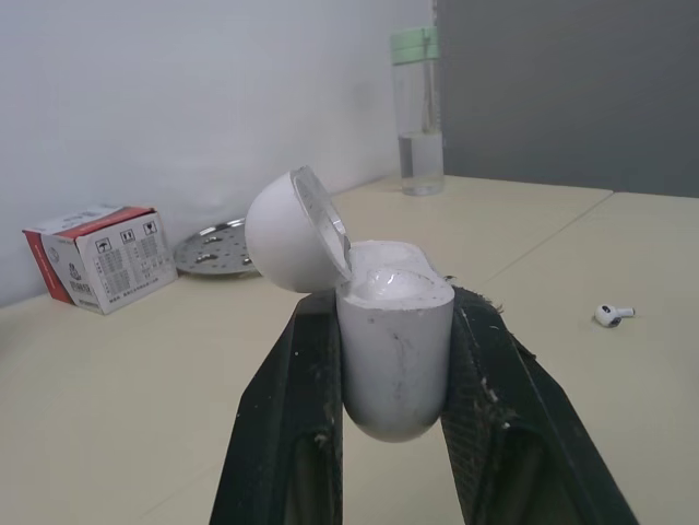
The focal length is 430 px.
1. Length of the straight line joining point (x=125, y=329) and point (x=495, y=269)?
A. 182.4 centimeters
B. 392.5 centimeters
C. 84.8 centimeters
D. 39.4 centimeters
D
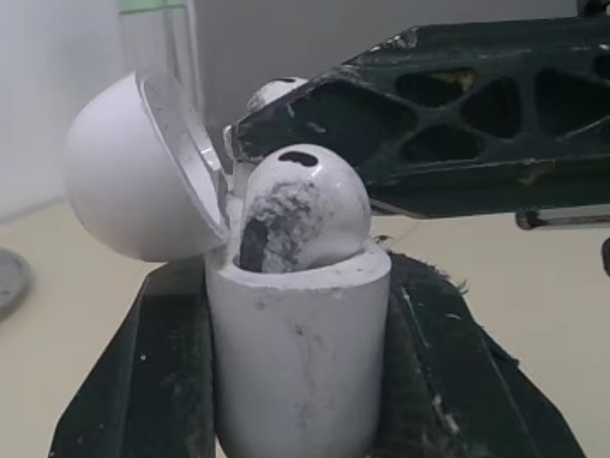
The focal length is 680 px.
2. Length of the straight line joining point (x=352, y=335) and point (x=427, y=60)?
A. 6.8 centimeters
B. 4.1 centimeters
B
